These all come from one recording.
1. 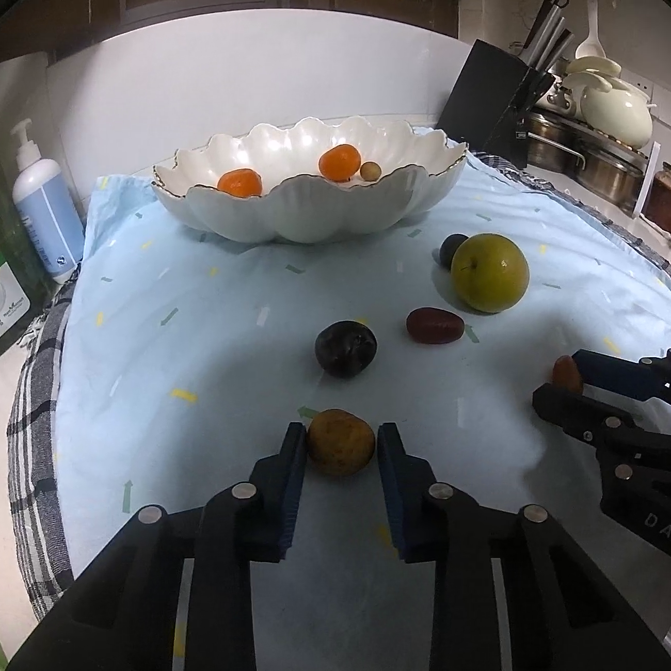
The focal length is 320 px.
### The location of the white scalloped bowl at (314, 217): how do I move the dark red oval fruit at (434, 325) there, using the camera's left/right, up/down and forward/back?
2.5 in to the left, 2.6 in up, 0.7 in forward

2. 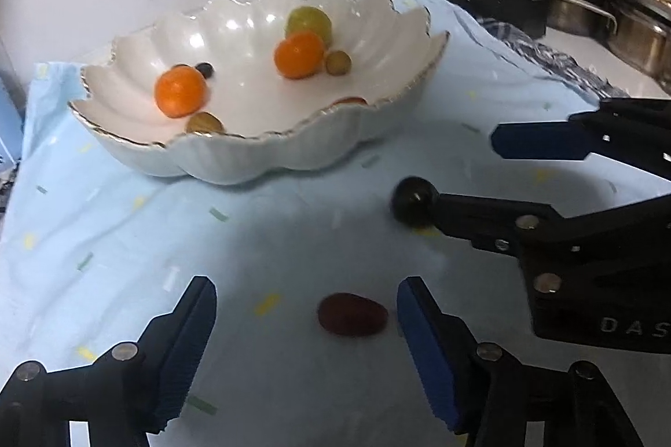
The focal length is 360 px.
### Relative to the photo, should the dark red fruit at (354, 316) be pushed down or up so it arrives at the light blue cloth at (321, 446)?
down

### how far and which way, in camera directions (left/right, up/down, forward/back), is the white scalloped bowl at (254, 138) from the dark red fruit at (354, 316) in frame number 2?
1.7 in to the left, 3.1 in up, 0.4 in forward

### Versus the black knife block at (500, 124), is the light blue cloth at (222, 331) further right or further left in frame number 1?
left

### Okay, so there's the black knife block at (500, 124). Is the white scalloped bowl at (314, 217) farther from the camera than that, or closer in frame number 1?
closer

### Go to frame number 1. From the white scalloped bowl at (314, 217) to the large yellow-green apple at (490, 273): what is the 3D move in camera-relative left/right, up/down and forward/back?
3.8 in to the right, 1.4 in down, 0.8 in back

